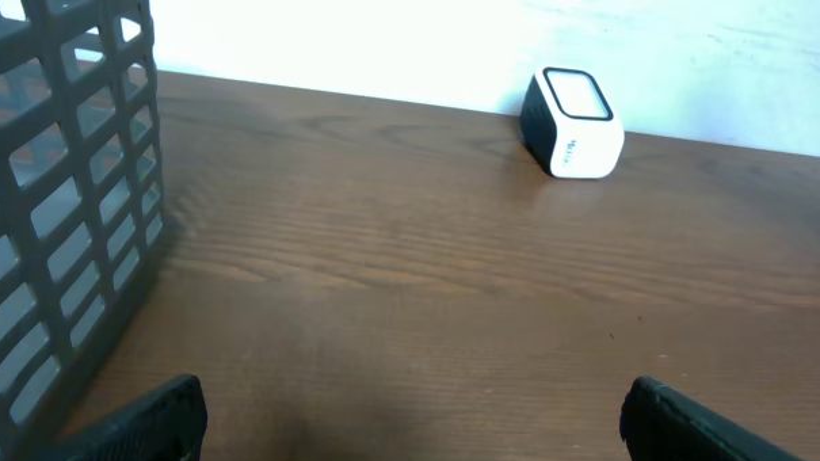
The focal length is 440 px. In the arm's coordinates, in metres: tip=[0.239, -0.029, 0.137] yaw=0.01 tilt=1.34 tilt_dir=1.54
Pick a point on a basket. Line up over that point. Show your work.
Basket: pixel (53, 121)
Spot straight below the gripper: below the picture
Offset right in the picture ≈ -0.130 m
Offset up in the picture ≈ 0.096 m
Picture right, in the arm's axes = (cos(yaw), sin(yaw)) = (cos(0.01), sin(0.01)) = (1.000, 0.010)
Picture up, in the arm's axes = (-sin(yaw), cos(yaw)) = (-0.010, 1.000)
Move = offset right · picture right + offset up · picture up = -0.130 · (1.000, 0.010) + 0.096 · (-0.010, 1.000) = (-0.131, 0.095) m
Target = tip + move = (0.239, -0.029) + (-0.131, 0.095) = (0.108, 0.066) m
Length of the move = √((-0.131)² + 0.095²) = 0.162 m
Lined up to begin with (within 0.02 m)? 0.162 ≥ 0.02, so no
